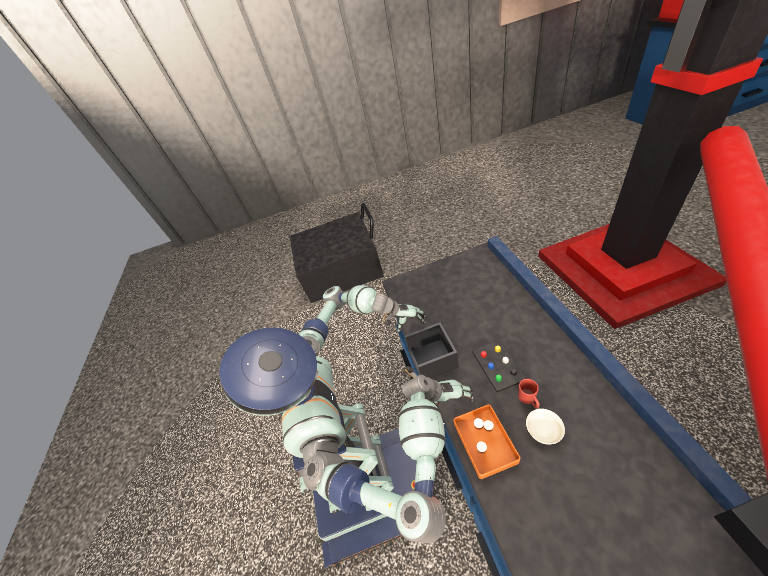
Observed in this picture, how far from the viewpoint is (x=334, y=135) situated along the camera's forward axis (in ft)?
13.512

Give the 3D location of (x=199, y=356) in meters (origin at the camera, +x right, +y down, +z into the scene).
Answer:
(-1.676, 0.622, 3.060)

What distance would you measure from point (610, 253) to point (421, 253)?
1.594 metres

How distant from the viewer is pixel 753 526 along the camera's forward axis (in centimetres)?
78.5

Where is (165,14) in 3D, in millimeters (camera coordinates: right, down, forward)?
(-1961, -2454, 3023)

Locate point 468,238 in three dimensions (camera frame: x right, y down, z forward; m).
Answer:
(0.857, -0.502, 3.416)

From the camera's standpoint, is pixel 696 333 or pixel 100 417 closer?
pixel 696 333

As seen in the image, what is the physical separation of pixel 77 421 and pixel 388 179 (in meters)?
4.095

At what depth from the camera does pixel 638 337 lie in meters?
2.342

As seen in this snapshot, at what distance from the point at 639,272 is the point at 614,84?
3.829 metres

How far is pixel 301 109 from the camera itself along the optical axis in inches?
150.82

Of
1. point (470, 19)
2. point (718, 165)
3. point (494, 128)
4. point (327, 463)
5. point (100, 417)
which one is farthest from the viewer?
point (494, 128)

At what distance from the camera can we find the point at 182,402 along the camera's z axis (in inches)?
108.29

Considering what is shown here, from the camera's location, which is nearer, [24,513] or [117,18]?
[24,513]

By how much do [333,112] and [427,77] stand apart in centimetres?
119.3

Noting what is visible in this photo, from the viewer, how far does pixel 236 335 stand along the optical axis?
10.323 feet

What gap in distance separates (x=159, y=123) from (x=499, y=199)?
3724mm

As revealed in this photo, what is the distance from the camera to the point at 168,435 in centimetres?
256.8

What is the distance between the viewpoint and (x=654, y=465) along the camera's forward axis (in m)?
1.138

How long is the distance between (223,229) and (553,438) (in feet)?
14.660

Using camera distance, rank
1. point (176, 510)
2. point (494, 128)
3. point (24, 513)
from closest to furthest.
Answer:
1. point (176, 510)
2. point (24, 513)
3. point (494, 128)

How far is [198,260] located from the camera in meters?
4.160

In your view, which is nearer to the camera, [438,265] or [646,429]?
[646,429]
